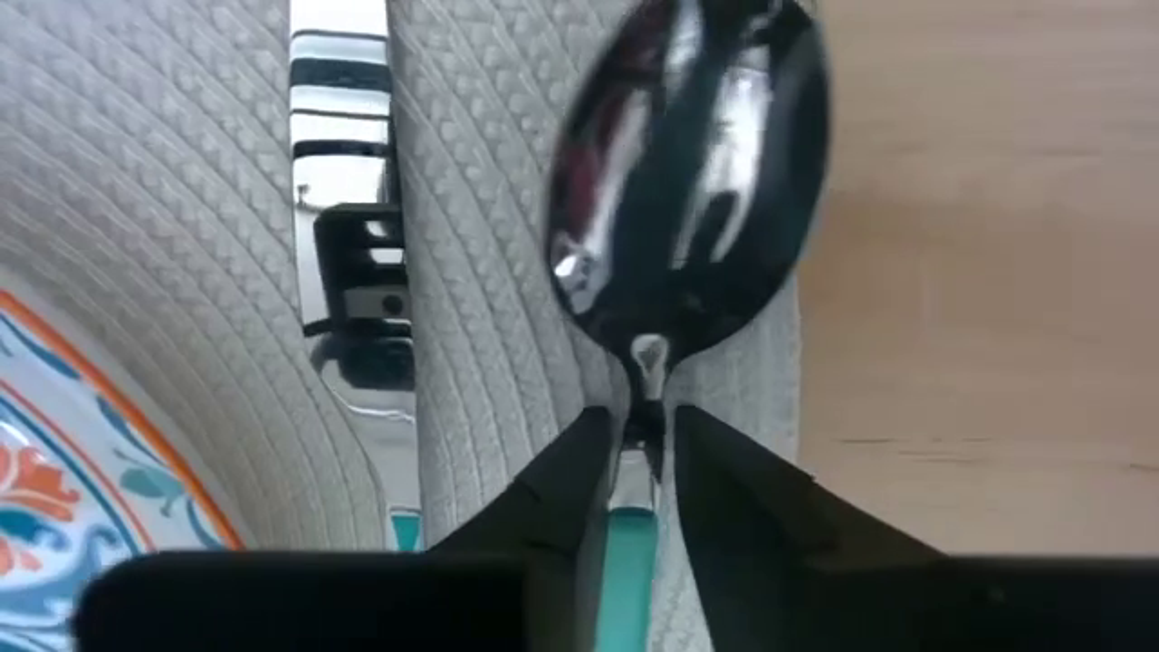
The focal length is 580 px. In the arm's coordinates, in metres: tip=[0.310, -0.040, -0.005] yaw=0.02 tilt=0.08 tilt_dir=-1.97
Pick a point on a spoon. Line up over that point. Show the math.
Spoon: pixel (689, 163)
Where the gripper would land: (638, 429)
Error right in the image ~ 0.003 m
Error up in the image ~ 0.051 m
Image right, in the arm's axes = (cos(yaw), sin(yaw)) = (cos(0.02), sin(0.02)) = (1.000, 0.020)
Image up, in the arm's axes = (-sin(yaw), cos(yaw)) = (-0.020, 1.000)
Move = error right * image right + error up * image up = 0.003 * (1.000, 0.020) + 0.051 * (-0.020, 1.000) = (0.002, 0.051) m
New position = tip + move = (0.310, -0.040) + (0.002, 0.051) = (0.312, 0.011) m
Distance to move = sqrt(0.002**2 + 0.051**2) = 0.051 m
Lined up already (within 0.02 m)? 0.051 >= 0.02, so no
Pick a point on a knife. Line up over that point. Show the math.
Knife: pixel (341, 182)
Where the gripper would land: (638, 429)
Error right in the image ~ -0.047 m
Error up in the image ~ 0.046 m
Image right, in the arm's axes = (cos(yaw), sin(yaw)) = (cos(0.02), sin(0.02)) = (1.000, 0.020)
Image up, in the arm's axes = (-sin(yaw), cos(yaw)) = (-0.020, 1.000)
Move = error right * image right + error up * image up = -0.047 * (1.000, 0.020) + 0.046 * (-0.020, 1.000) = (-0.048, 0.045) m
New position = tip + move = (0.310, -0.040) + (-0.048, 0.045) = (0.262, 0.005) m
Distance to move = sqrt((-0.048)**2 + 0.045**2) = 0.066 m
Lined up already (within 0.02 m)? 0.066 >= 0.02, so no
